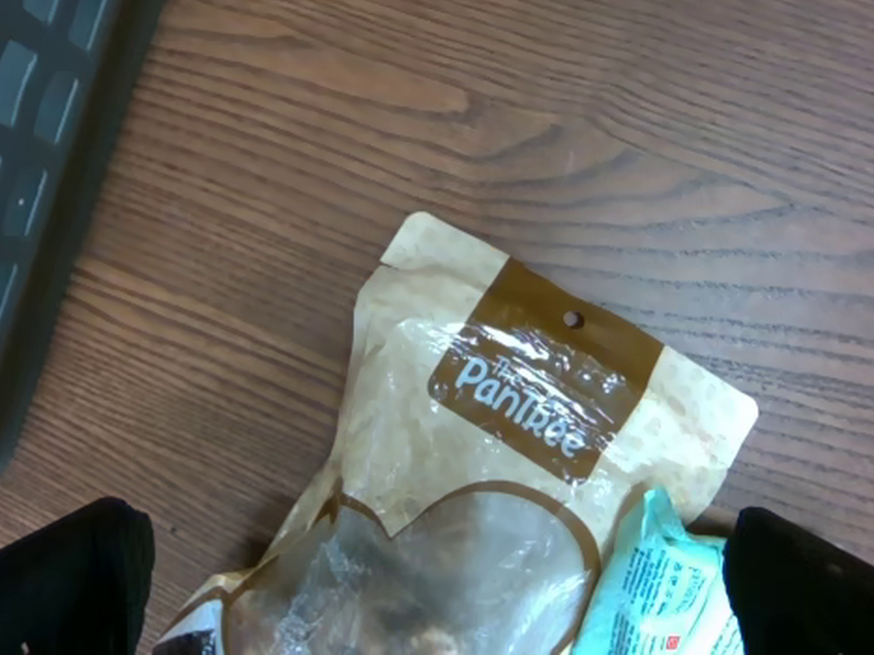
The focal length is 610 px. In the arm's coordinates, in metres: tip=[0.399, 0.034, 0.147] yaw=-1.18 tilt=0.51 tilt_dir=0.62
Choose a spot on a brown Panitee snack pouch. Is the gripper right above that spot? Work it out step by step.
Brown Panitee snack pouch: pixel (528, 412)
Going straight down, the gripper lands at: (475, 426)
Gap right in the image: about 0.019 m
Gap up in the image: about 0.005 m
Image right, in the arm's axes = (cos(yaw), sin(yaw)) = (cos(-1.18), sin(-1.18)) = (0.381, -0.925)
Image up, in the arm's axes = (-sin(yaw), cos(yaw)) = (0.925, 0.381)
Move = gap right * image right + gap up * image up = 0.019 * (0.381, -0.925) + 0.005 * (0.925, 0.381) = (0.012, -0.016) m
Goal = tip + move = (0.399, 0.034) + (0.012, -0.016) = (0.411, 0.018) m
Length of the move = sqrt(0.012^2 + (-0.016)^2) = 0.02000 m
Lined up (within 0.02 m)? 0.02000 >= 0.02, so no
